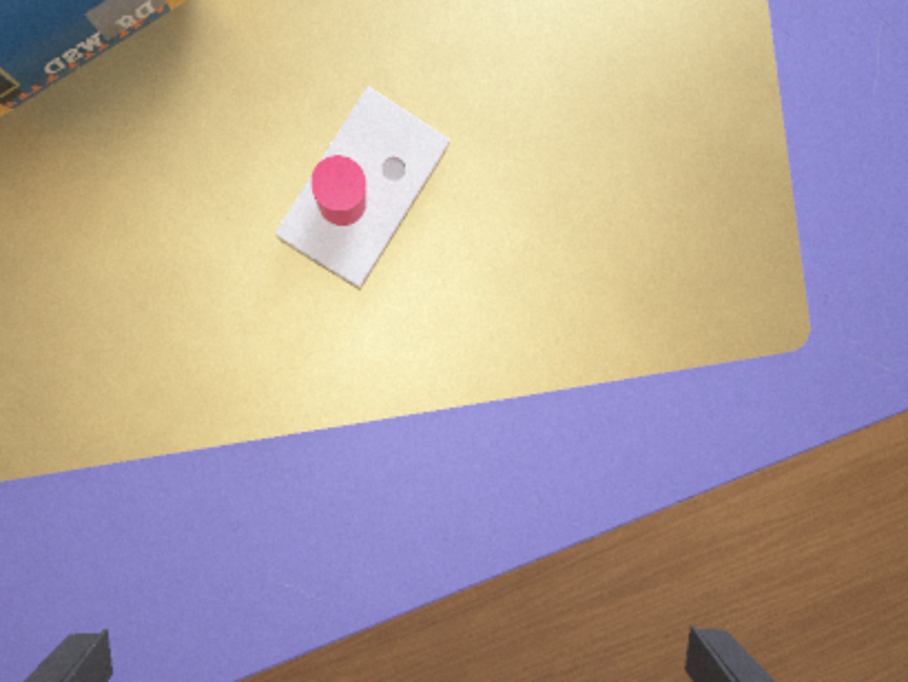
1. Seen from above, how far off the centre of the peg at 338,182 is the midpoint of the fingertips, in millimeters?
109 mm
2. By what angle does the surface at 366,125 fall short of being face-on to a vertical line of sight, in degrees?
0°
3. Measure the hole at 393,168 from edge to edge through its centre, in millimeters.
9 mm
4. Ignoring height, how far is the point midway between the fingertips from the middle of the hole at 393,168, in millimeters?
121 mm
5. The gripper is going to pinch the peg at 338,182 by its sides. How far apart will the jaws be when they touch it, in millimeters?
19 mm
